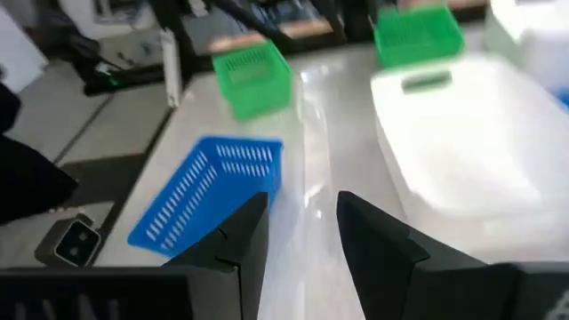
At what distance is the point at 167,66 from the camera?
1.903ft

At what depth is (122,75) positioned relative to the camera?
0.694 m

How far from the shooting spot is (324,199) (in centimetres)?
32.7

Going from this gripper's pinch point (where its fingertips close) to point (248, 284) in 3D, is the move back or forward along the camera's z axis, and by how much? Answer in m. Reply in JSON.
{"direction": "back", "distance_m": 0.041}

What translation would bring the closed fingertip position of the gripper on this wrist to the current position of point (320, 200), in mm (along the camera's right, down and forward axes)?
(30, 27, 219)

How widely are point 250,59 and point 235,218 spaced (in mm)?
506

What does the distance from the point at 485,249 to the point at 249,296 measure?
0.865ft

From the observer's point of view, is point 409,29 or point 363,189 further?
point 409,29

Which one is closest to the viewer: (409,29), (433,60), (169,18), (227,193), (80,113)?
(227,193)

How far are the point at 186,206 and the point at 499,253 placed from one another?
31.2 centimetres

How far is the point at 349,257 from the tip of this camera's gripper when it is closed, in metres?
0.023

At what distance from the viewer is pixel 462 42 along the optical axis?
377 millimetres

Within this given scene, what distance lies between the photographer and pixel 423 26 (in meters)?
0.484

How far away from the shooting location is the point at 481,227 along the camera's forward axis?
0.231m

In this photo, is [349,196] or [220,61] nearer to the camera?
[349,196]

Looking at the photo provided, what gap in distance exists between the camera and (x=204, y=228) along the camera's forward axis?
12.91 inches

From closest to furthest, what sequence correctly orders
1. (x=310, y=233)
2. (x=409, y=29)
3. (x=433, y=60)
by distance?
(x=310, y=233)
(x=433, y=60)
(x=409, y=29)

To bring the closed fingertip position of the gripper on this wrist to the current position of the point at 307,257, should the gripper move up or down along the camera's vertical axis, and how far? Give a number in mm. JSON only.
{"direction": "down", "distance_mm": 76}

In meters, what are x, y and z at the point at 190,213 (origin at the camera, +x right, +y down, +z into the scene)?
(-0.110, 0.063, 0.340)

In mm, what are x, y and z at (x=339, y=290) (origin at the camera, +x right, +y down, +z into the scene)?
(48, 114, 254)

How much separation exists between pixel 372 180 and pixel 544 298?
0.993 ft

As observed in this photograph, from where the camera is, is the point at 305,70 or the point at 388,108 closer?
the point at 388,108

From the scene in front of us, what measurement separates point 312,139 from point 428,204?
0.211m

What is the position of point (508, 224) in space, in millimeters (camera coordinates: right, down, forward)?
(188, 54, 240)

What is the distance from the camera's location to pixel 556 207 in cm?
22.9

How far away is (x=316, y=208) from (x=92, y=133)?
2501 mm

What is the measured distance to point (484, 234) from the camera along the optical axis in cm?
24.6
